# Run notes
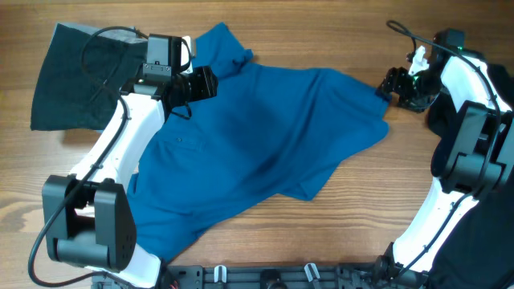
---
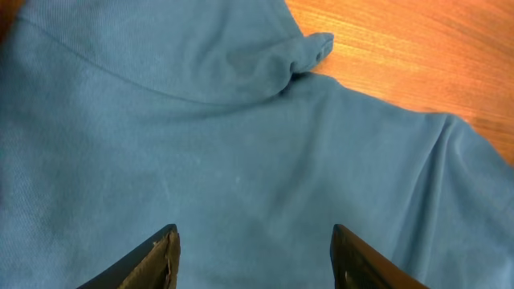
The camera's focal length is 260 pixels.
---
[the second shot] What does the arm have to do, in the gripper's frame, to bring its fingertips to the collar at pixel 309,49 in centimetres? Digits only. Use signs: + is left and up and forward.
[-5.2, +4.4, +20.5]
